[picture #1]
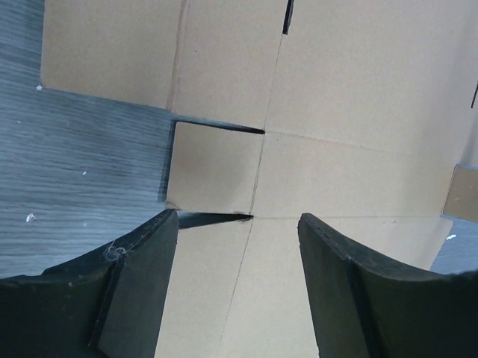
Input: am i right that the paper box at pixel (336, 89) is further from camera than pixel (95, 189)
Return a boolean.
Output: True
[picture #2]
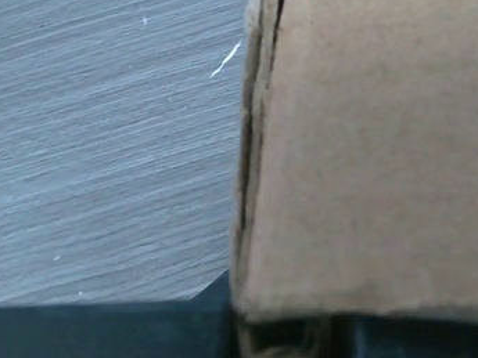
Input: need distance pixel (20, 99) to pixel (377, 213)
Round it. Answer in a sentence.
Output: I get 29 cm.
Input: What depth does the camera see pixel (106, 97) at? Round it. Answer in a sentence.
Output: The depth is 30 cm.
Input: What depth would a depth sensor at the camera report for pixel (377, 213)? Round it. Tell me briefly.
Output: 6 cm, roughly.
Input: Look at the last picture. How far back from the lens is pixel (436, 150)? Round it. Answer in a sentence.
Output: Pixel (436, 150) sits about 6 cm away.
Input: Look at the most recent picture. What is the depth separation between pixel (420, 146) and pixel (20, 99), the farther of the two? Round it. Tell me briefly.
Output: 25 cm, approximately.
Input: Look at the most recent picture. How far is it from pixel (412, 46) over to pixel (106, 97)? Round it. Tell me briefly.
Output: approx 25 cm
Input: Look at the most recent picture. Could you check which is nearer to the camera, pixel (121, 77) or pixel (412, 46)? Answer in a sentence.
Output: Pixel (412, 46) is closer to the camera.
